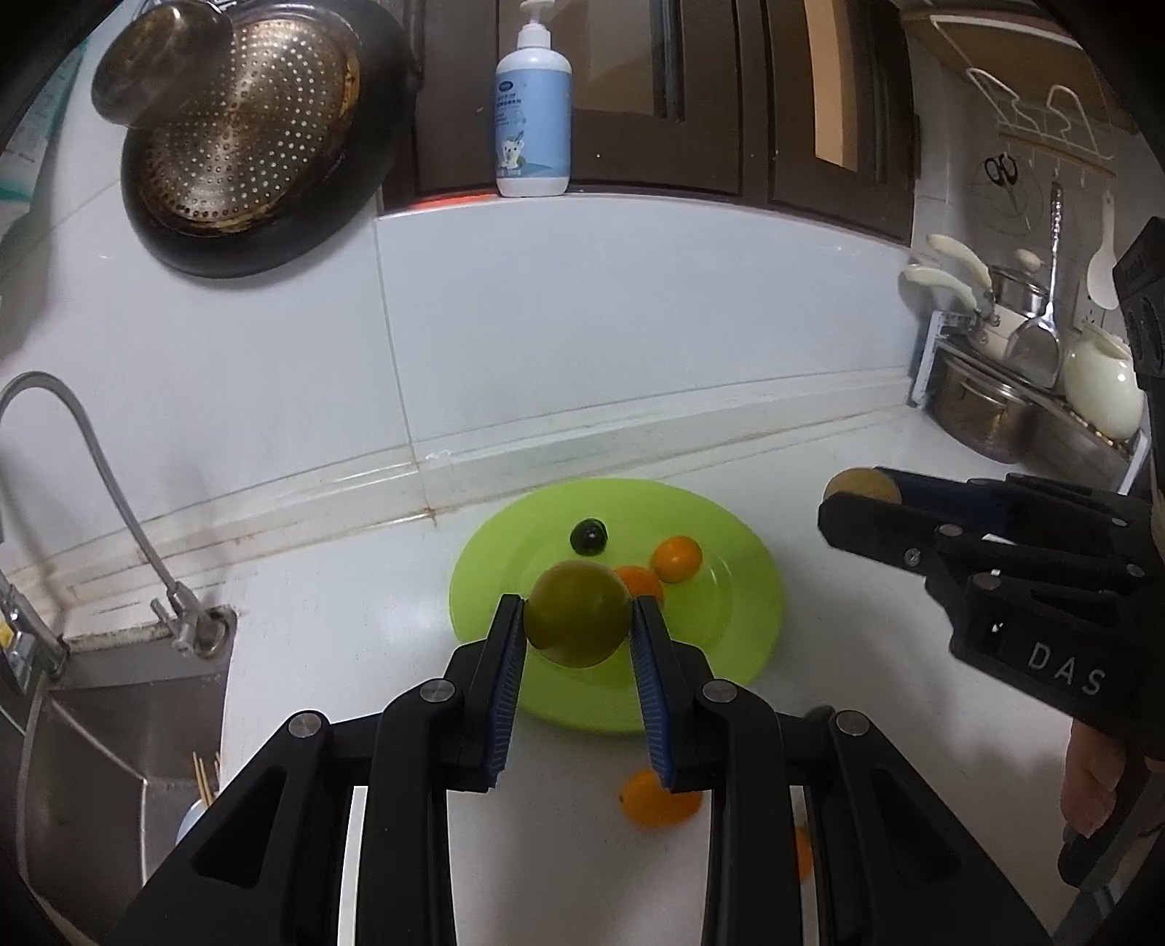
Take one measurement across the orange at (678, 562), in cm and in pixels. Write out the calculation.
True span ≈ 3.0 cm
Opposite edges: (666, 539), (687, 579)
Apparent span = √((687 - 666)² + (579 - 539)²) = 45 px
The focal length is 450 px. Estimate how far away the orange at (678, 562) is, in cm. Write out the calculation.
Distance from the camera = focal length · true span / apparent span = 450 · 3.0 / 45 = 30.0 cm
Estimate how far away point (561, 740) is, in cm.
21.1
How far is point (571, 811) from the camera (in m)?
0.178
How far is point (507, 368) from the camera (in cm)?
34.5
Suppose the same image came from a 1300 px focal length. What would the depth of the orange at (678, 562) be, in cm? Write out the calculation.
Distance from the camera = focal length · true span / apparent span = 1300 · 3.0 / 45 = 86.7 cm
